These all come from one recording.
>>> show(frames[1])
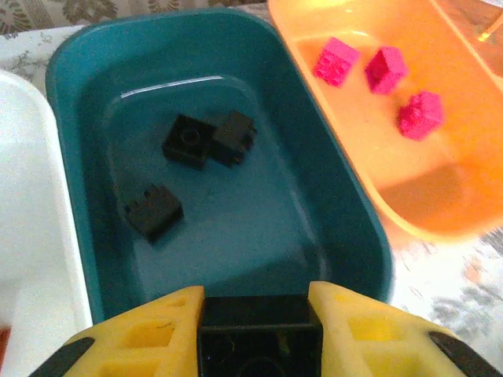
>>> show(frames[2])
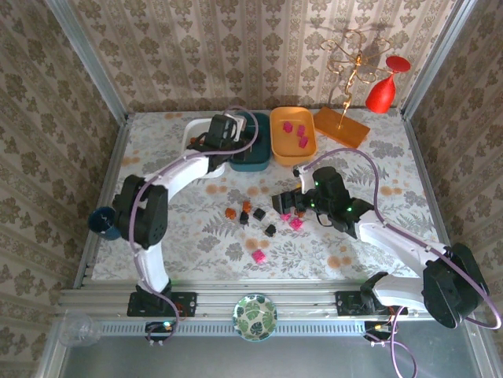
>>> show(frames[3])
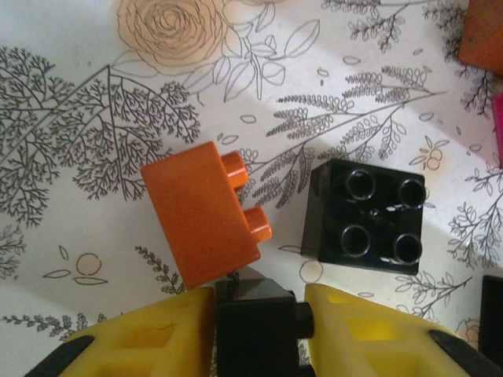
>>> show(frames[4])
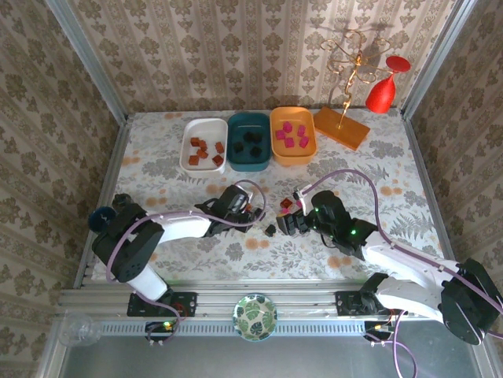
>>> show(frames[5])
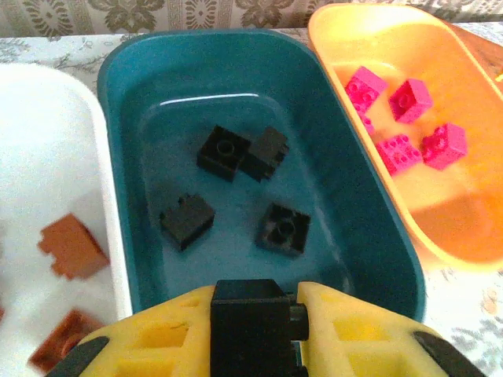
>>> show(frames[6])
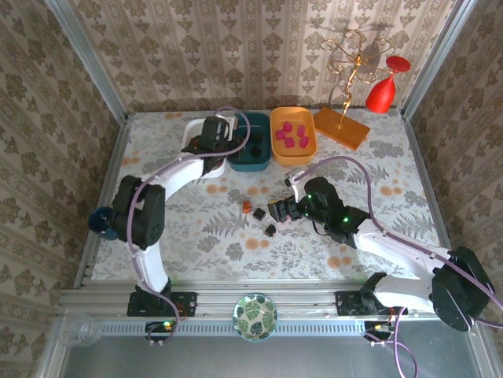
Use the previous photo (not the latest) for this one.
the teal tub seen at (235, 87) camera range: 27.6cm
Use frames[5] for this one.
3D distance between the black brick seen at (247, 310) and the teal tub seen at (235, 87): 23.7cm
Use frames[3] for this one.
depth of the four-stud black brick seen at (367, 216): 9.0cm
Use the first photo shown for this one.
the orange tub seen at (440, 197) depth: 26.8cm
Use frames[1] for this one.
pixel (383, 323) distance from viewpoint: 6.8cm
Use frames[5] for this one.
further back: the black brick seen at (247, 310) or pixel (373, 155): Pixel (373, 155)
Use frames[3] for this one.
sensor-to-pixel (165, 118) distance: 10.6cm
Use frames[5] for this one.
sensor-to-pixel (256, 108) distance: 28.4cm
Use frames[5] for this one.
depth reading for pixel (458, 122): 29.7cm
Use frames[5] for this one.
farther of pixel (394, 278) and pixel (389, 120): Pixel (389, 120)
